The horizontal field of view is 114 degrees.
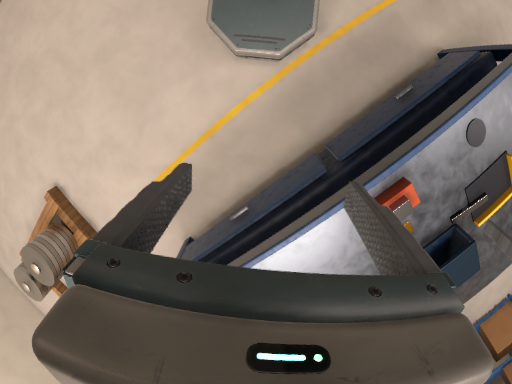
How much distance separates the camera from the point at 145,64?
4.508ft

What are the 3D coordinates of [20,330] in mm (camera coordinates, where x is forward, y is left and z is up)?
(2105, 3247, -1910)

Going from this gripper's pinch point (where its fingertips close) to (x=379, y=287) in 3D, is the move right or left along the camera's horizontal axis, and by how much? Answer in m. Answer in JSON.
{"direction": "right", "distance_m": 0.028}

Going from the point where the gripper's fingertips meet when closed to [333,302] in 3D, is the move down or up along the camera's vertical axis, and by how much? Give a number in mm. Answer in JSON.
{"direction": "down", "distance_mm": 37}

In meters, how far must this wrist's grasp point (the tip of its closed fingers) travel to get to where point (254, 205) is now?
1.120

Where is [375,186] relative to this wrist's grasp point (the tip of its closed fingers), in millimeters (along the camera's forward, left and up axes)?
(523, -354, 12)

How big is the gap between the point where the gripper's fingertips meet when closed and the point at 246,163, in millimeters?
1411

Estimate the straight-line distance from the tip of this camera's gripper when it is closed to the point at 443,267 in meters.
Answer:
0.823

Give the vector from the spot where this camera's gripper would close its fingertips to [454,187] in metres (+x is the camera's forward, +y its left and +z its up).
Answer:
(0.508, -0.684, 0.011)

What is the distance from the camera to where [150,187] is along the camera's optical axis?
0.494 feet

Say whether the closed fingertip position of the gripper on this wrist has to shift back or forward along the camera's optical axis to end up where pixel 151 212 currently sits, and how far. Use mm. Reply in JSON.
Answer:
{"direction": "back", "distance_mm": 81}

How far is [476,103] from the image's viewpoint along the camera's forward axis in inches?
22.87

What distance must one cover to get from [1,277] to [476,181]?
16.134ft

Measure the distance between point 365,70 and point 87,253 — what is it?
1.634 metres

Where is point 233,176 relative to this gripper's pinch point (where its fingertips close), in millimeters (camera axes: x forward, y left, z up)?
(1437, 156, 94)

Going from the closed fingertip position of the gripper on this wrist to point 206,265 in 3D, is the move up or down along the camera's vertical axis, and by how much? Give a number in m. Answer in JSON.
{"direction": "down", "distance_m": 0.028}

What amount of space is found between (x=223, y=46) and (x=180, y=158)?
0.751 meters

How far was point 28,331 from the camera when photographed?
86.90 inches

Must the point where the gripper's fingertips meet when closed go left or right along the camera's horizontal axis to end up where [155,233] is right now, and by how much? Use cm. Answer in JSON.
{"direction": "left", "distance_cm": 6.8}

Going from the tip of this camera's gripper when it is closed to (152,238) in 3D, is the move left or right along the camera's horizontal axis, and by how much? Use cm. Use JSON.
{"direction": "left", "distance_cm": 6.8}
